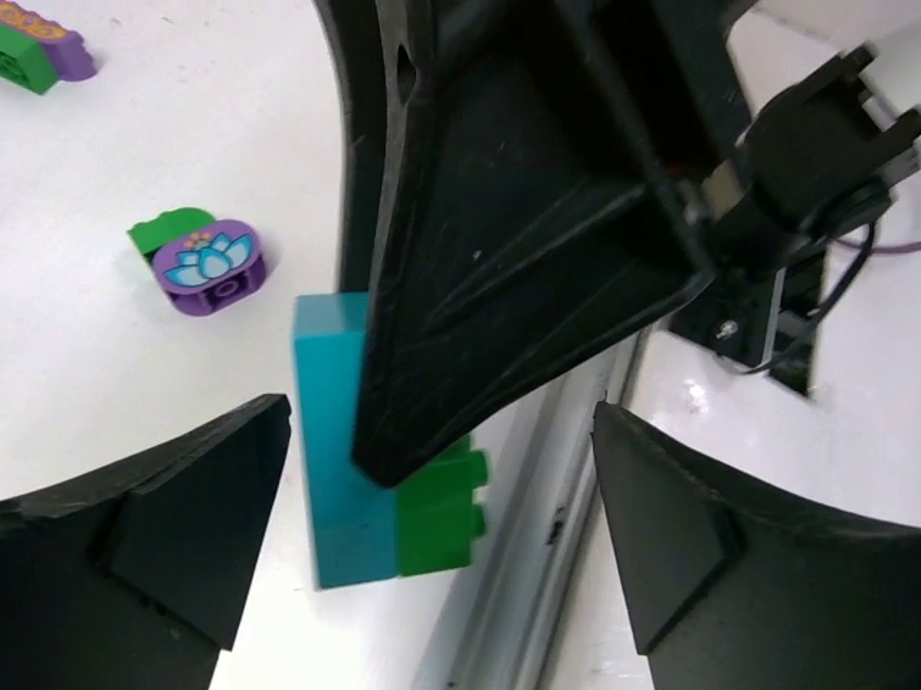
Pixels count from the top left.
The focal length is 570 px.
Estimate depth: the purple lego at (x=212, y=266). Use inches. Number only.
13.0
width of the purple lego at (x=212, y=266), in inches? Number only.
2.3
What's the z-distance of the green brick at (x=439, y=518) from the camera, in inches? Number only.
5.2
